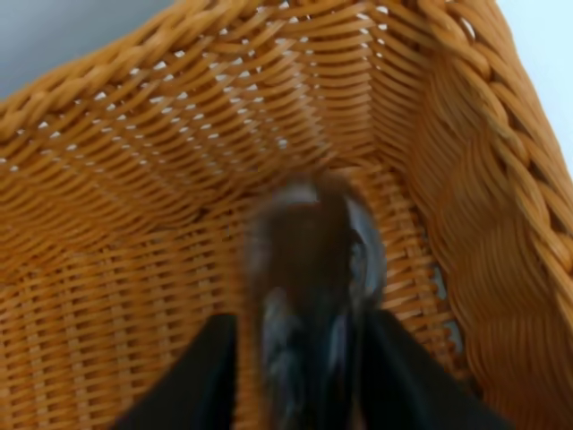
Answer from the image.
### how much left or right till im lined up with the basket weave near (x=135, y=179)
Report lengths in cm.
Probably 5.9 cm to the left.

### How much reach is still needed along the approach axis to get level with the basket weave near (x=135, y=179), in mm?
Estimated 107 mm.

